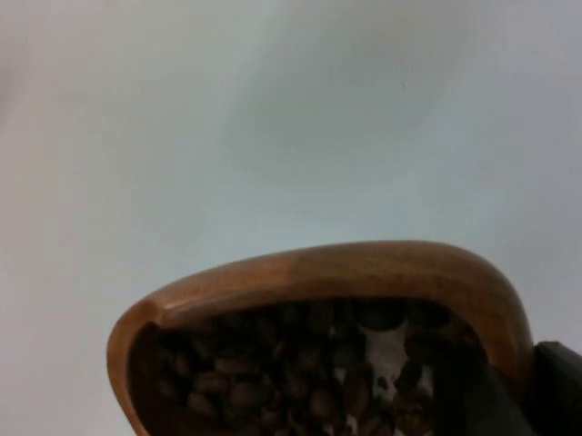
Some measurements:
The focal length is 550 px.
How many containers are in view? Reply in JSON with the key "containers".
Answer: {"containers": 1}
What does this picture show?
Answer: A brown-rimmed container holding dark beans that look like coffee beans sits against a plain pale surface, with a black object at the lower right edge.
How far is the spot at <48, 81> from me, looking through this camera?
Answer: 0.314m
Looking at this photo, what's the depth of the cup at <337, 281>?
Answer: 0.106m
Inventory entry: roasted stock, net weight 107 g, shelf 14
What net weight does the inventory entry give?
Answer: 107 g
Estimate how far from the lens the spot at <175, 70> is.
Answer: 0.310m
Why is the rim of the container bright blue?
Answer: It isn't blue; the rim is brown.
